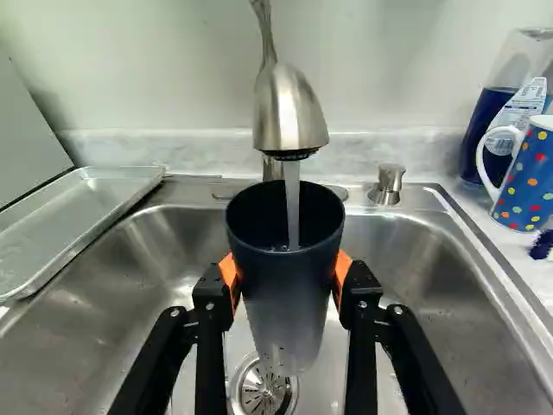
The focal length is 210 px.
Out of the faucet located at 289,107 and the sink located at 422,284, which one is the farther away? The sink
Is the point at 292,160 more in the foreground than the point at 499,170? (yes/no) Yes
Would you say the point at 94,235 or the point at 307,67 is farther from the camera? The point at 307,67
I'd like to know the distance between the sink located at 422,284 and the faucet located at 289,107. 37.2 centimeters
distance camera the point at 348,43 33.8 centimeters
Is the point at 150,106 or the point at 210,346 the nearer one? The point at 210,346
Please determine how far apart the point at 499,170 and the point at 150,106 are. 65.8 centimeters
